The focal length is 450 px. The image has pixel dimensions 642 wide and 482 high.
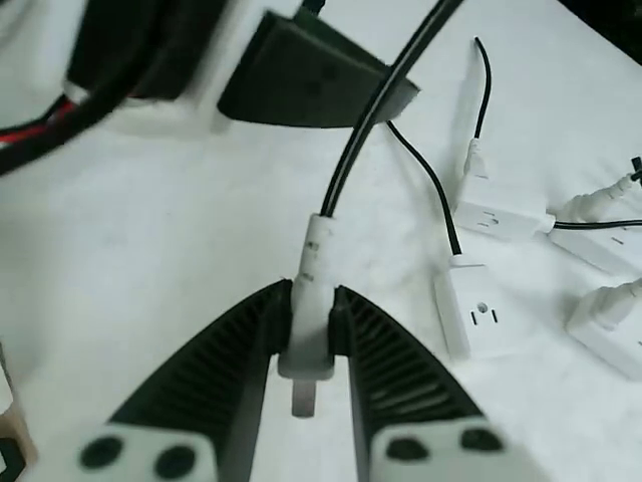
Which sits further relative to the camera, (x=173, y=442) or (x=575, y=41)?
(x=575, y=41)

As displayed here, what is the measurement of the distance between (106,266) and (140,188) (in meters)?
0.053

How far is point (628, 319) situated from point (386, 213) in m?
0.144

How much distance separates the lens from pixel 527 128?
340mm

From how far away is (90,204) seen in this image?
0.853 ft

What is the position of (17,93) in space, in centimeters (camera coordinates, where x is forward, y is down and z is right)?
(29.3, -9.6, -20.3)

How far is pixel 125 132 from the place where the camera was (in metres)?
0.290

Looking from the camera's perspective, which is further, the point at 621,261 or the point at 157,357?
the point at 621,261

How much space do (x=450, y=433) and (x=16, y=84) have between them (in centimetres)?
34.3

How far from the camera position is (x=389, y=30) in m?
0.380

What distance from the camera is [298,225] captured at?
0.272 m

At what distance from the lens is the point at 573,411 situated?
0.236m

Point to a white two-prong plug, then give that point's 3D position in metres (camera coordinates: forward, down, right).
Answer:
(311, 292), at (0.125, 0.014, -0.005)

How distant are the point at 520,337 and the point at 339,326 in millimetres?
169

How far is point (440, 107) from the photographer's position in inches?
13.39

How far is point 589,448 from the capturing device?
0.748 ft

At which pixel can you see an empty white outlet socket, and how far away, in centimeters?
(475, 312), 24.0 centimeters

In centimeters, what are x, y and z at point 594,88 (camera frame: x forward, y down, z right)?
(37.4, -12.6, 21.7)

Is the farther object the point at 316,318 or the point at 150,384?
the point at 316,318
